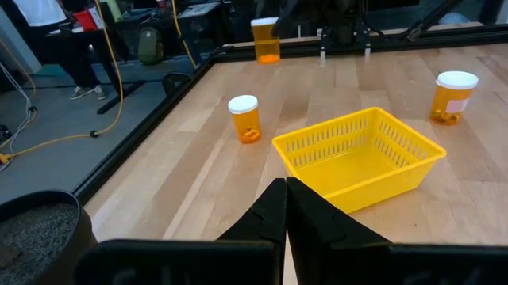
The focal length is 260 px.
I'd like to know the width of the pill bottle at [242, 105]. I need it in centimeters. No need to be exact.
4 centimeters
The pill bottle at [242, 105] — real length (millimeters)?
74 millimeters
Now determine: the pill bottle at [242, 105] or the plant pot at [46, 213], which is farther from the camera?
The pill bottle
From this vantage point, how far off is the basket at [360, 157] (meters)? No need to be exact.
0.34 meters
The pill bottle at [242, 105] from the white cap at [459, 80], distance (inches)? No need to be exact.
12 inches
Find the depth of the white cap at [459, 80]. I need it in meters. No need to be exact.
0.34 meters
